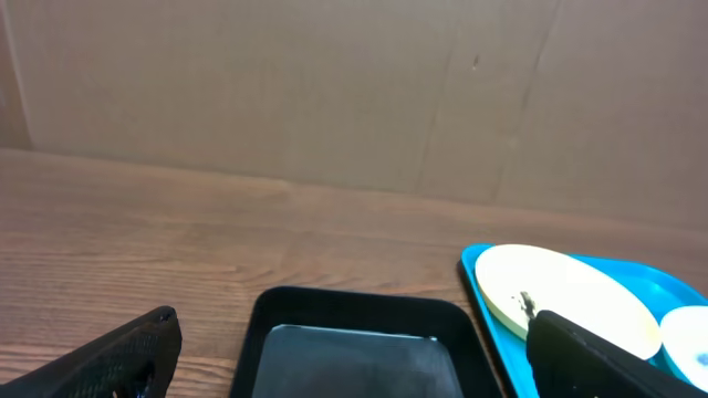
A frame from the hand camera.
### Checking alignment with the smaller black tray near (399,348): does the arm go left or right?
The answer is right.

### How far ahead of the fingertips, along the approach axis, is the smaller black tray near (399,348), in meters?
0.159 m forward.

